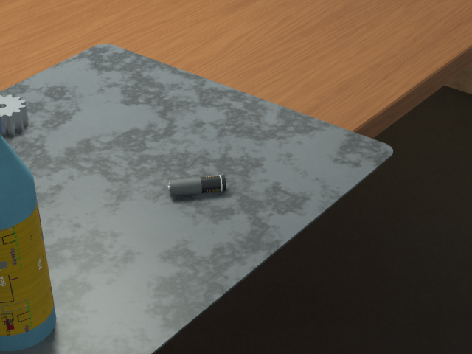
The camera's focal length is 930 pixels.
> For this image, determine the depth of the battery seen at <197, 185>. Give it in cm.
82.2 centimeters
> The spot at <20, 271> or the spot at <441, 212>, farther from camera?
the spot at <441, 212>
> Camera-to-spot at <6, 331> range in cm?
65.8 centimeters
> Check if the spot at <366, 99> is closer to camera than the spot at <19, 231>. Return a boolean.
false
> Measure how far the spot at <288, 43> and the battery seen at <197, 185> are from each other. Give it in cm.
32.9 centimeters
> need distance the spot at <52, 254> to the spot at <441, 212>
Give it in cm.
121.5 centimeters
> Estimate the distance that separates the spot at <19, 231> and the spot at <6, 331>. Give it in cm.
8.4 centimeters
